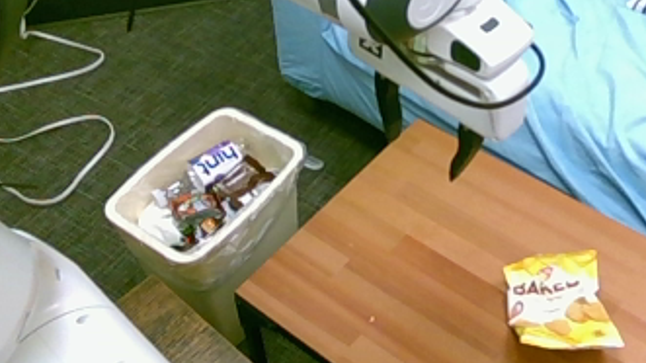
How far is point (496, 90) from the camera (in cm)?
66.3
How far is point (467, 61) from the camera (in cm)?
65.6
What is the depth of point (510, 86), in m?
0.670
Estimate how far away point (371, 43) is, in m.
0.766
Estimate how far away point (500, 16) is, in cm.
66.8
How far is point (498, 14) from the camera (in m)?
0.668
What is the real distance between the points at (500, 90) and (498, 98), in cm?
0.8
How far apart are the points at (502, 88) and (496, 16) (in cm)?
6.3
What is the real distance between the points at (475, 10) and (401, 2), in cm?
13.3
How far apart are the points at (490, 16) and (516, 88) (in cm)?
6.7
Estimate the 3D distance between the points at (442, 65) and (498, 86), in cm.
7.0
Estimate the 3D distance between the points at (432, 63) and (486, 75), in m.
0.079
